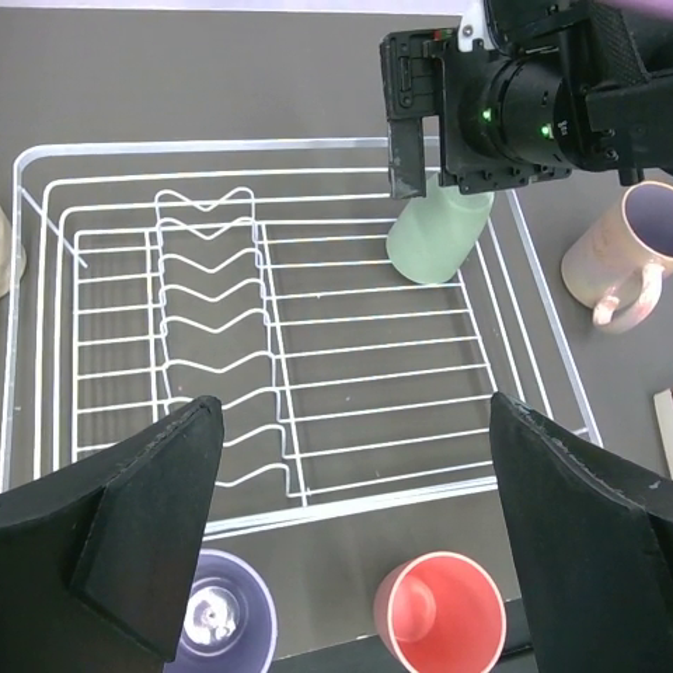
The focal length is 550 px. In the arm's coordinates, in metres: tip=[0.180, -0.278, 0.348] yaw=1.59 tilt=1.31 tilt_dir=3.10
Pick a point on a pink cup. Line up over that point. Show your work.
Pink cup: at (438, 603)
Going straight down, the gripper lands at: (274, 528)
Offset right in the image: about 0.132 m
Offset up in the image: about -0.056 m
Image right, in the arm's axes = (cos(yaw), sin(yaw)) = (cos(1.59), sin(1.59)) = (-0.019, 1.000)
Image up, in the arm's axes = (-sin(yaw), cos(yaw)) = (-1.000, -0.019)
Move = offset right * image right + offset up * image up = 0.132 * (-0.019, 1.000) + (-0.056) * (-1.000, -0.019) = (0.053, 0.133) m
Target = tip + move = (0.180, -0.278) + (0.053, 0.133) = (0.233, -0.145) m
Length of the move = sqrt(0.053^2 + 0.133^2) = 0.143 m
Lined up before moving (within 0.02 m)? 0.143 >= 0.02, so no
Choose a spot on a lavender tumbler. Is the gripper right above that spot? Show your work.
Lavender tumbler: at (229, 634)
Going straight down, the gripper lands at: (274, 528)
Offset right in the image: about -0.028 m
Offset up in the image: about -0.076 m
Image right, in the arm's axes = (cos(yaw), sin(yaw)) = (cos(1.59), sin(1.59)) = (-0.019, 1.000)
Image up, in the arm's axes = (-sin(yaw), cos(yaw)) = (-1.000, -0.019)
Move = offset right * image right + offset up * image up = -0.028 * (-0.019, 1.000) + (-0.076) * (-1.000, -0.019) = (0.077, -0.027) m
Target = tip + move = (0.180, -0.278) + (0.077, -0.027) = (0.257, -0.305) m
Length of the move = sqrt(0.077^2 + (-0.027)^2) = 0.082 m
Lined up (within 0.02 m)? 0.082 >= 0.02, so no
